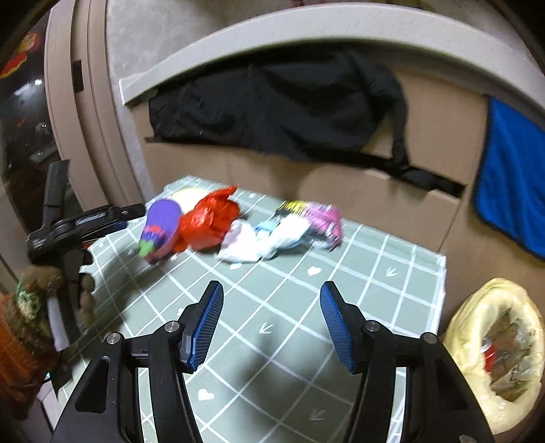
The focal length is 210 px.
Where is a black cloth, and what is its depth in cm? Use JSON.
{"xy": [315, 103], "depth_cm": 24.9}
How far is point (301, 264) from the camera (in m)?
0.279
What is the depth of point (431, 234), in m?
0.252
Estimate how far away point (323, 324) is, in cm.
20.9
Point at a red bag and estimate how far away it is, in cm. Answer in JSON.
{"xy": [203, 228], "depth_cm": 26.1}
